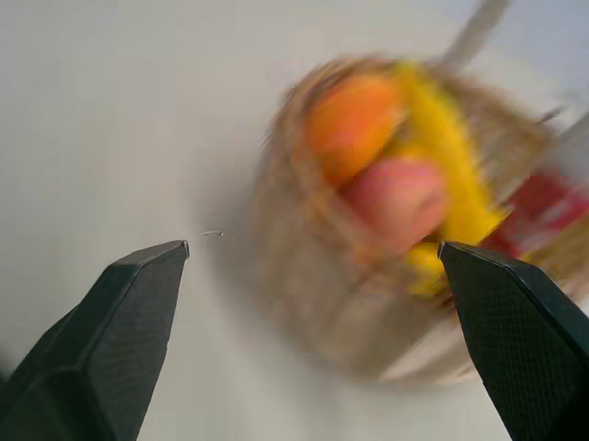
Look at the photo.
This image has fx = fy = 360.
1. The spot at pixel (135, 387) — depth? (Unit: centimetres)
6.8 cm
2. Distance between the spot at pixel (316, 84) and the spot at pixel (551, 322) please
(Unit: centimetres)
16.9 cm
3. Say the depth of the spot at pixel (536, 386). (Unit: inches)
2.5 in
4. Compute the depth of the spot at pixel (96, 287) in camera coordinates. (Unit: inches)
2.7 in
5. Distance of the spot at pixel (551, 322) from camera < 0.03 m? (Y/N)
N
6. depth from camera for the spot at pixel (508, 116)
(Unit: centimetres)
26.6 cm
